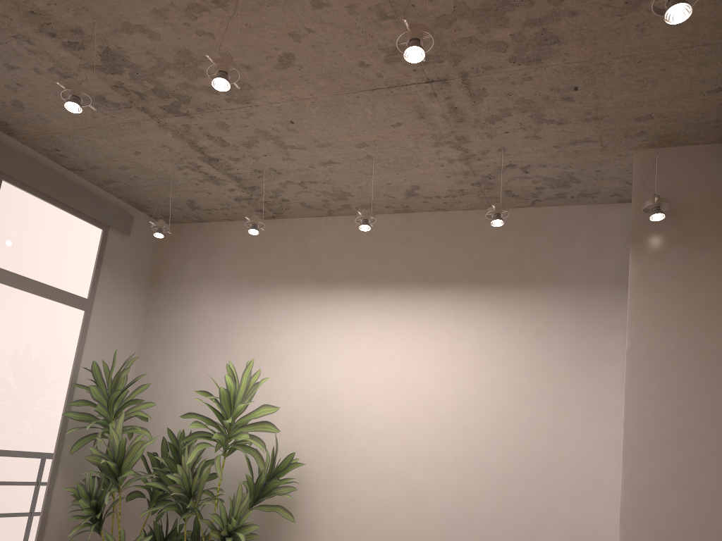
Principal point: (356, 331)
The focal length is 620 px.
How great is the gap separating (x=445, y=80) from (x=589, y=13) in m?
0.75

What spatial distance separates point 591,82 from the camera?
9.67 ft

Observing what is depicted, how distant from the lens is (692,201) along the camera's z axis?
10.8 ft

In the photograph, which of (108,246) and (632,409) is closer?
(632,409)

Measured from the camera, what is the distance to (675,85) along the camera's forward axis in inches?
114

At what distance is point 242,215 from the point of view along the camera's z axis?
5265mm

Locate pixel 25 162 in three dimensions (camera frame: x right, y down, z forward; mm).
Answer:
(-2326, -1187, 4378)

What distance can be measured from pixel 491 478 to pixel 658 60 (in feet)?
8.43

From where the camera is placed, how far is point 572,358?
404 cm

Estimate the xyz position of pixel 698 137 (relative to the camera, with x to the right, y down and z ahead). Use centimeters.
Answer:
(180, -102, 328)

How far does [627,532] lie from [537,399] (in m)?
1.15

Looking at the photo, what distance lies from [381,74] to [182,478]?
266cm

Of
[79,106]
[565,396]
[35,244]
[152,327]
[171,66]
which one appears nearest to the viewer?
[79,106]

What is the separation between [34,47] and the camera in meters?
3.24

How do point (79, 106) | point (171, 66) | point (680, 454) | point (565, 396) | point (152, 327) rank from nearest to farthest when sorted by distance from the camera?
point (79, 106), point (680, 454), point (171, 66), point (565, 396), point (152, 327)

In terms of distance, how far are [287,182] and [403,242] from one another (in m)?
0.97

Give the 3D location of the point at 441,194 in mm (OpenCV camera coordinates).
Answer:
(599, -956, 4369)

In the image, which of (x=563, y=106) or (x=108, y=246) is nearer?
(x=563, y=106)

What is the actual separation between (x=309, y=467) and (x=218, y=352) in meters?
1.28

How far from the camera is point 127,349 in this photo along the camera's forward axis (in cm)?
538

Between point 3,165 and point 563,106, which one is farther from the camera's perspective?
point 3,165

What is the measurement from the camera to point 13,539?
175 inches

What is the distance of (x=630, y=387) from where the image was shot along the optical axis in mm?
3206
